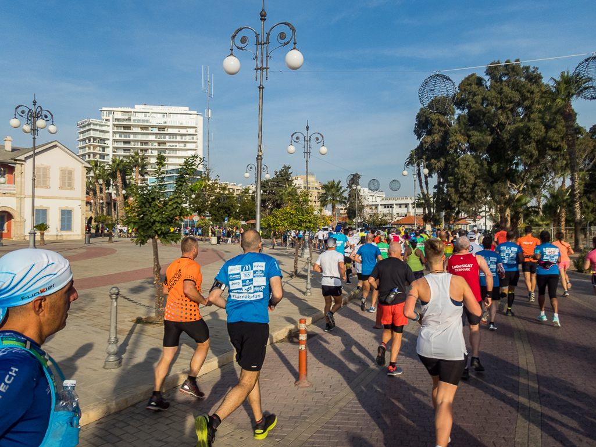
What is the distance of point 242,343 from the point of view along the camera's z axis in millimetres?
3959

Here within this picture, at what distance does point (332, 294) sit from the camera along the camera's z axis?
8.66m

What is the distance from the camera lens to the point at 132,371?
5.71 m

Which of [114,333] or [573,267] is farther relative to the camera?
[573,267]

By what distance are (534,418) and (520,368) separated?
1.80 meters

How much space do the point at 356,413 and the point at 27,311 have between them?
400 centimetres

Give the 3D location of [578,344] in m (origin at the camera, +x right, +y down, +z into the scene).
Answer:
(4.96, 2.13, 7.43)

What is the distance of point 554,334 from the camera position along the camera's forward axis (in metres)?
8.16

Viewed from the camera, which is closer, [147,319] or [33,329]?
[33,329]

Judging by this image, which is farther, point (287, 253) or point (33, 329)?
point (287, 253)

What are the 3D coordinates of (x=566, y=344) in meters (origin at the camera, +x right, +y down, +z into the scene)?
(4.75, 2.14, 7.43)

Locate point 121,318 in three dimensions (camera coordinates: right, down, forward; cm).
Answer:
(-369, 199, 877)

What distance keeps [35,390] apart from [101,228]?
57442 mm

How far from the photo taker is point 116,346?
5.77m

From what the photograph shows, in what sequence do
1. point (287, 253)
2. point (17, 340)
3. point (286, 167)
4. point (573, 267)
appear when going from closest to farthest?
1. point (17, 340)
2. point (573, 267)
3. point (287, 253)
4. point (286, 167)

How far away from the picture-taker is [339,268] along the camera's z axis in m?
8.52

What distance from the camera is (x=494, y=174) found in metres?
38.9

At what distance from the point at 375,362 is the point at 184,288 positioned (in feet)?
11.4

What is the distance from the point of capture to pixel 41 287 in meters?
1.51

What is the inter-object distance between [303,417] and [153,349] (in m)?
3.25

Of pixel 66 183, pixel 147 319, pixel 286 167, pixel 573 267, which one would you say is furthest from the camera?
pixel 286 167

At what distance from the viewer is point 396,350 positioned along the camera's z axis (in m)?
6.02

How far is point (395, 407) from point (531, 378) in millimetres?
2265
